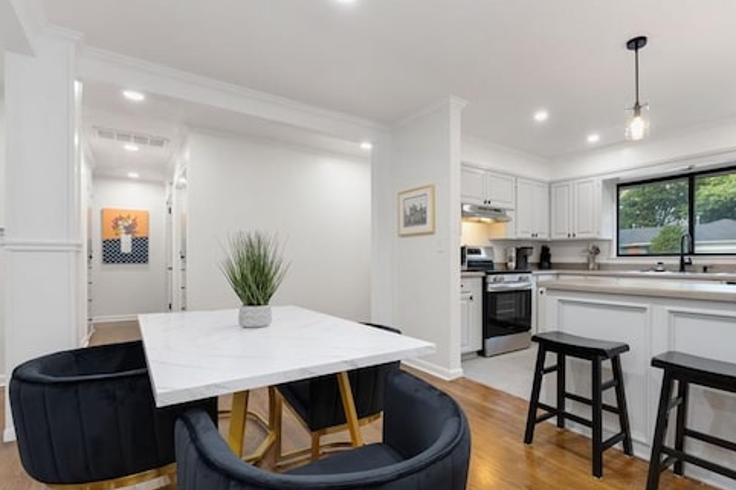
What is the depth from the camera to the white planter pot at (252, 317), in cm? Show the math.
Edges: (238, 317), (271, 317)
True span across the line of sight ≈ 14.5 cm
Apparent span = 271 - 238 = 33 px
Focal length ≈ 390 px
Distance from the camera = focal length · true span / apparent span = 390 · 14.5 / 33 = 171.4 cm
